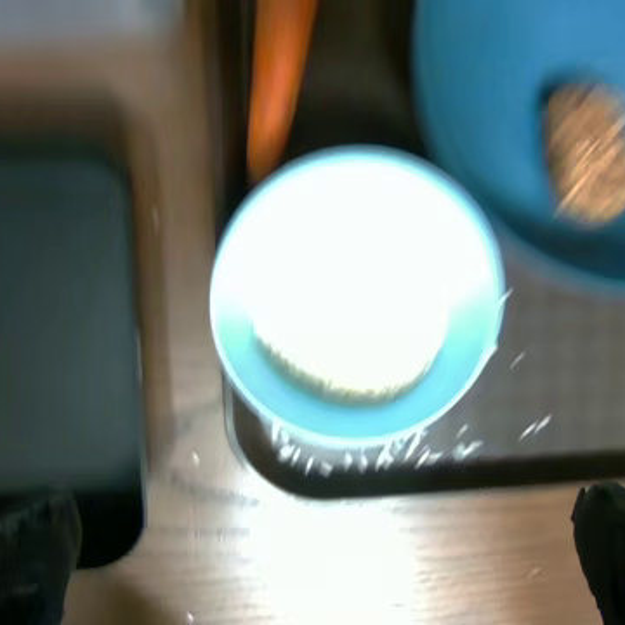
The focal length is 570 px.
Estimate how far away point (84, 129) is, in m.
0.255
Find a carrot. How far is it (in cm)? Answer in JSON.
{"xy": [266, 94], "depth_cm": 24.2}
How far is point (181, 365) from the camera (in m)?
0.275
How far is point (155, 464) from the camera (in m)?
0.282
